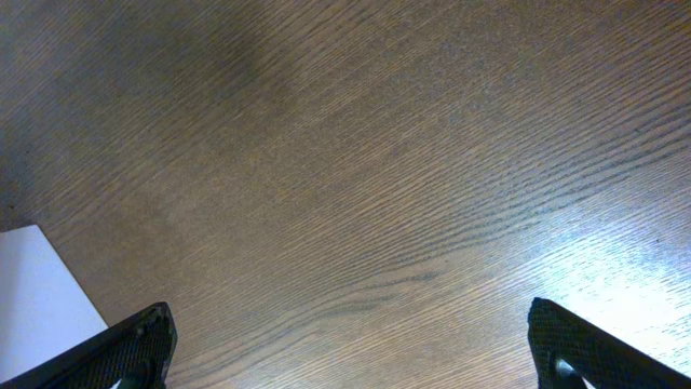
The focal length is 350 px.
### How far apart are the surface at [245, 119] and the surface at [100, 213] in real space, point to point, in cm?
14.8 centimetres

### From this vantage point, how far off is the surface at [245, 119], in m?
0.249 metres

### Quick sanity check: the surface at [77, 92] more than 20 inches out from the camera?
no

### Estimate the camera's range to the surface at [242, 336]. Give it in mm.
282 millimetres

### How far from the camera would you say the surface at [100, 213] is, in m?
0.282 metres

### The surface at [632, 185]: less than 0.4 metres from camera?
yes

